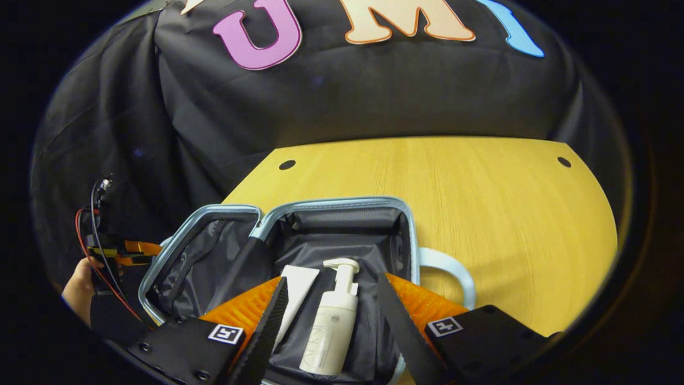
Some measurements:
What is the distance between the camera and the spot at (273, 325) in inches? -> 3.3
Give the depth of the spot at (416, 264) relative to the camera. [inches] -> 8.1
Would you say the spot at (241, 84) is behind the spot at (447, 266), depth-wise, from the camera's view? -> Yes
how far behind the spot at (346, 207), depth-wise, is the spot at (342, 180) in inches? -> 7.8
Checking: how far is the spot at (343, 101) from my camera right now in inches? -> 22.0
